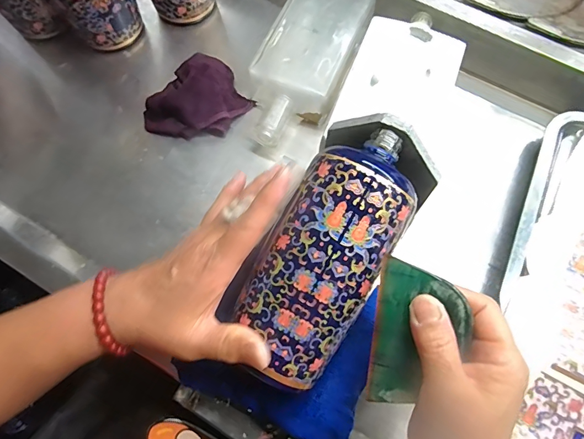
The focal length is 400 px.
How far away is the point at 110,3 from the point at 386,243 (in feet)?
1.279

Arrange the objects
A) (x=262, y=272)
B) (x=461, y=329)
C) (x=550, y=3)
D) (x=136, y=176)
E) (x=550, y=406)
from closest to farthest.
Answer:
(x=461, y=329)
(x=262, y=272)
(x=550, y=406)
(x=136, y=176)
(x=550, y=3)

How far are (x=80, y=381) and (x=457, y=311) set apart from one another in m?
0.385

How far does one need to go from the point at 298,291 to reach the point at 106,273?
0.144m

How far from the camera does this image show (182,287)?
0.260 meters

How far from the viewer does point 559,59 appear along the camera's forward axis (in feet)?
1.415

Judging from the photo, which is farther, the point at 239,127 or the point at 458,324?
the point at 239,127

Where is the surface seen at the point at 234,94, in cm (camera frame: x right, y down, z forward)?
(-6.5, -13.9, 44.8)

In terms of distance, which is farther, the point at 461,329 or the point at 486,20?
the point at 486,20

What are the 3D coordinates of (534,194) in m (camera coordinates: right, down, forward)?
(0.232, -0.024, 0.383)

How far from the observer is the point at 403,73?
0.413 meters

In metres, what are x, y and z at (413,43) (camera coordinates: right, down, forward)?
(0.130, -0.188, 0.428)

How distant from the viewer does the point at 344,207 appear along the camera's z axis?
0.256 meters

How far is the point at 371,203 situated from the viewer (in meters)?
0.257

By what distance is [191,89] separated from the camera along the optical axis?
1.357 feet

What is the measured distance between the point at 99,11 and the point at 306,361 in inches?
16.29

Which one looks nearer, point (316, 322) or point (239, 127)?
point (316, 322)

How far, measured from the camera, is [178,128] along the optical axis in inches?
16.93

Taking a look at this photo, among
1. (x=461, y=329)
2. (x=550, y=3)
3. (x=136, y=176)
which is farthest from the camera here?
(x=550, y=3)

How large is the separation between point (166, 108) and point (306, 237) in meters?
0.247

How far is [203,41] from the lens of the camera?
1.678 ft

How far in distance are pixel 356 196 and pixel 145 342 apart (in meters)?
0.168

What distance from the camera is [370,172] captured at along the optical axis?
0.844ft
